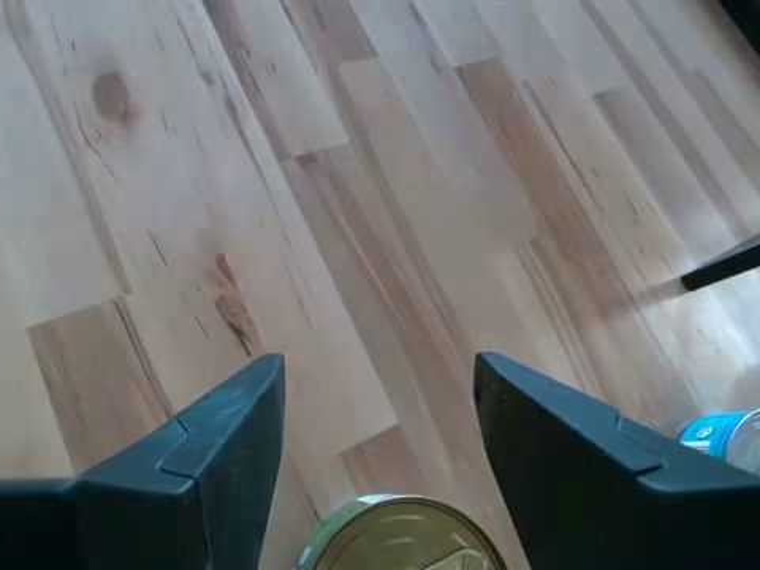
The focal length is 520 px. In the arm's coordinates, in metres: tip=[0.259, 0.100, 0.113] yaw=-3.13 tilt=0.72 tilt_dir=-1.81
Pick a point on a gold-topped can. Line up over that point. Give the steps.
Gold-topped can: at (409, 537)
Spot straight below the gripper: (303, 419)
Gap right in the picture ≈ 0.036 m
Gap up in the picture ≈ -0.044 m
Picture right, in the arm's axes = (cos(yaw), sin(yaw)) = (cos(-3.13), sin(-3.13)) = (-1.000, -0.012)
Picture up, in the arm's axes = (-sin(yaw), cos(yaw)) = (0.012, -1.000)
Move = gap right * picture right + gap up * picture up = 0.036 * (-1.000, -0.012) + (-0.044) * (0.012, -1.000) = (-0.037, 0.044) m
Target = tip + move = (0.259, 0.100) + (-0.037, 0.044) = (0.222, 0.144) m
Length of the move = sqrt((-0.037)^2 + 0.044^2) = 0.057 m
Already lined up (within 0.02 m)? 0.057 >= 0.02, so no
